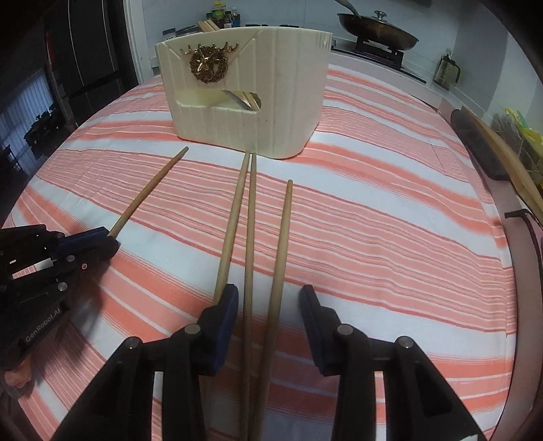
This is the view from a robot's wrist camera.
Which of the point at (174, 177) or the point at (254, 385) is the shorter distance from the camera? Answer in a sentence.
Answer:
Between the point at (174, 177) and the point at (254, 385), the one closer to the camera is the point at (254, 385).
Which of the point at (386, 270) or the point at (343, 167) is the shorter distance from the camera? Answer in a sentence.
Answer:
Between the point at (386, 270) and the point at (343, 167), the one closer to the camera is the point at (386, 270).
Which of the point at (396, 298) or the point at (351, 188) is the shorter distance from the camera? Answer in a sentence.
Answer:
Between the point at (396, 298) and the point at (351, 188), the one closer to the camera is the point at (396, 298).
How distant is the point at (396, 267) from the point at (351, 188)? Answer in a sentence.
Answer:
Measured in 3D, the distance from the point at (351, 188) to the point at (396, 267) is 7.9 cm.
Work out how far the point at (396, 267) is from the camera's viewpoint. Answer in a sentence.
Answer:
In camera coordinates, the point at (396, 267) has a depth of 13.2 cm.
